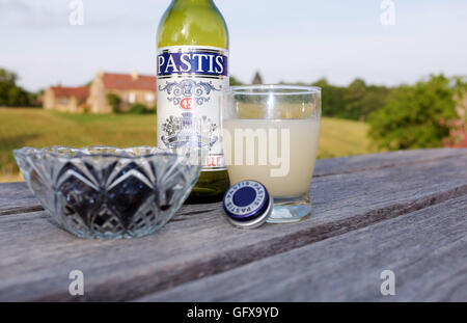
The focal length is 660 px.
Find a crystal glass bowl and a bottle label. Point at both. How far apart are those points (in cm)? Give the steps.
Crystal glass bowl: at (111, 186), depth ~ 43.2 cm
Bottle label: at (192, 99), depth ~ 53.8 cm
Difference across the image ~ 8.2 cm
Depth difference = 53.8 - 43.2 = 10.6 cm
Total distance = sqrt(difference across the image**2 + depth difference**2) = sqrt(8.2**2 + 10.6**2) = 13.4 cm
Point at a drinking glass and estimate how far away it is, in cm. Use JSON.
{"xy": [274, 142], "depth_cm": 50.1}
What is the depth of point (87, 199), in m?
0.433
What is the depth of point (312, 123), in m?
0.508
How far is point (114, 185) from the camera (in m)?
0.433
